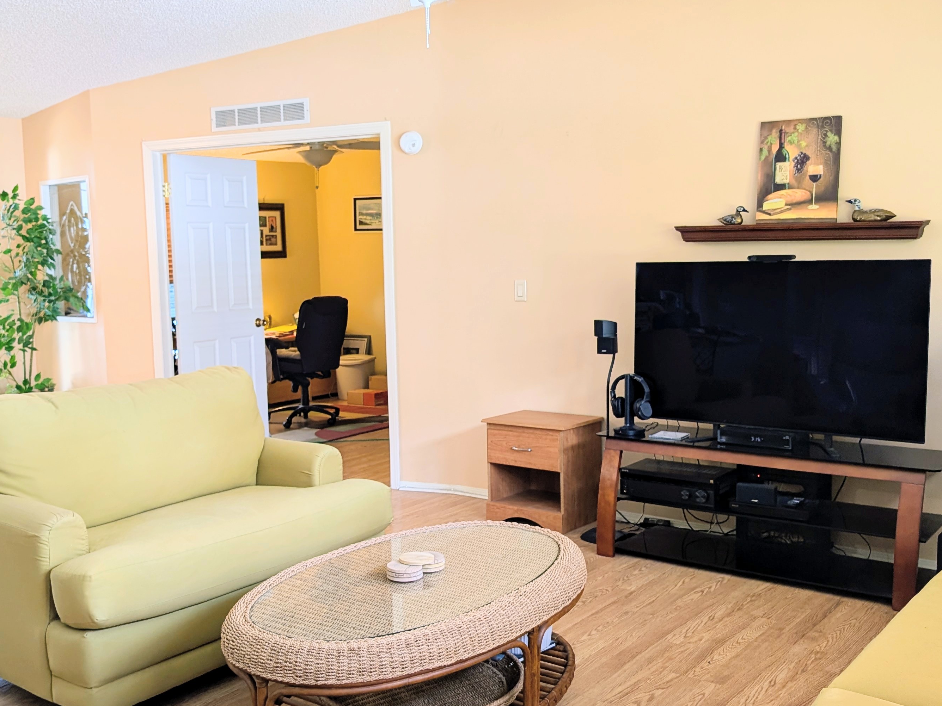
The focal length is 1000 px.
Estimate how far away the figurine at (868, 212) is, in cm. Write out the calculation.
Edges: (847, 201), (893, 218)
True size ≈ 21.3 cm
Size in the image = √((893 - 847)² + (218 - 201)²) = 49 px
Depth = focal length × true size / size in the image = 1000 × 21.3 / 49 = 434.7 cm
